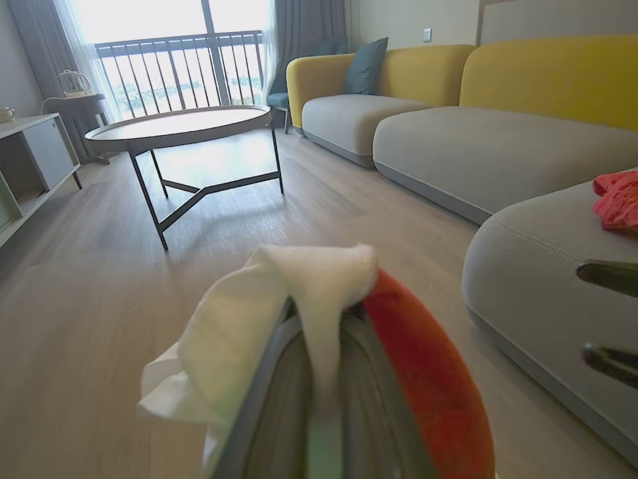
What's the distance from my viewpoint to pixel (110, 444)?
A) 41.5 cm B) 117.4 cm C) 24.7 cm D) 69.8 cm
D
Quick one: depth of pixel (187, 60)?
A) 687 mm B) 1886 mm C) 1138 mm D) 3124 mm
D
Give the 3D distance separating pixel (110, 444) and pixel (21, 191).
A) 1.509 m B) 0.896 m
A
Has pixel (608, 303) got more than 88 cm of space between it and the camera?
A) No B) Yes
A
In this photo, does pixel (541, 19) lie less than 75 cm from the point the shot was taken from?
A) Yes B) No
B
